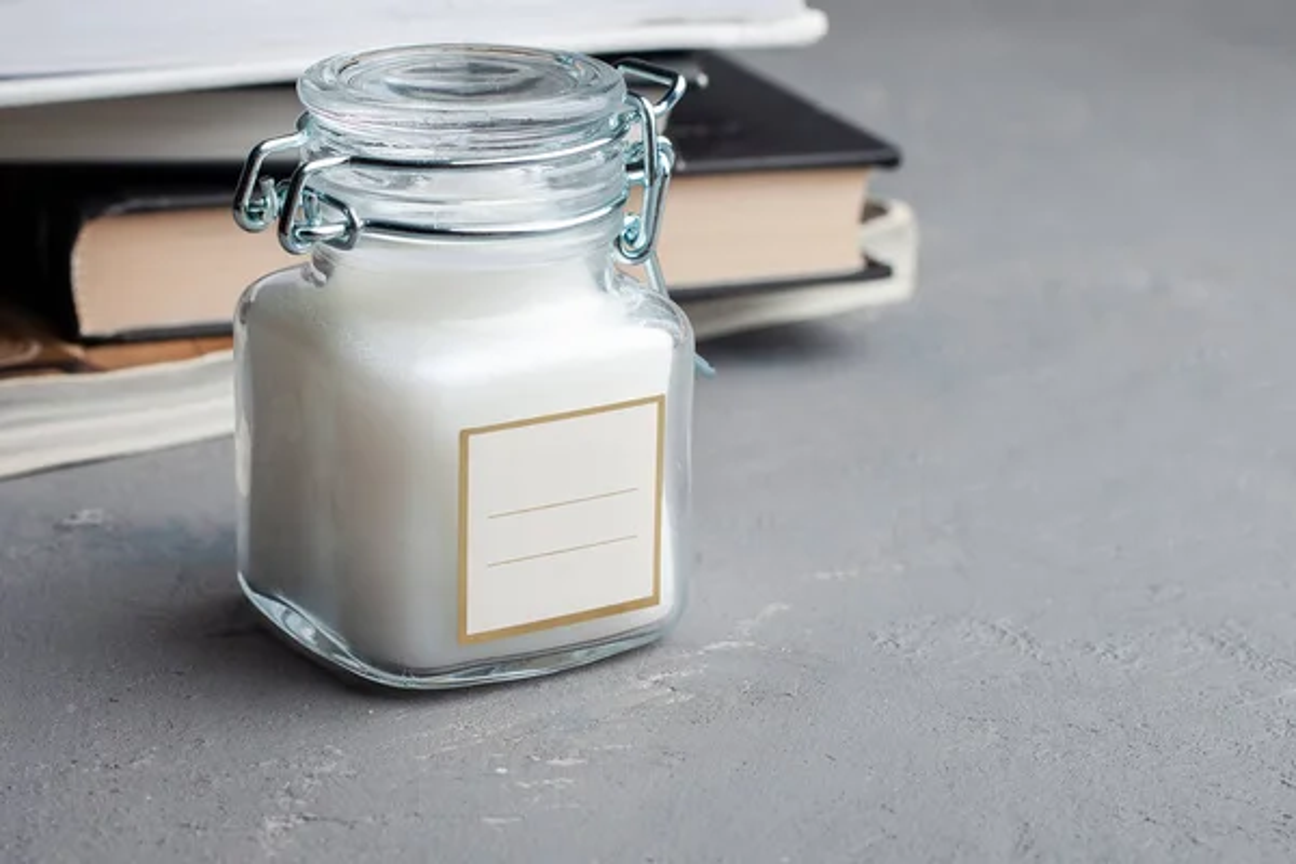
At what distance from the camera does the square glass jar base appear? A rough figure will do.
453 mm.
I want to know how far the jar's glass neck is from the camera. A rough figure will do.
444 mm.
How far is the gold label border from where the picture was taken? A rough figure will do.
443 mm.
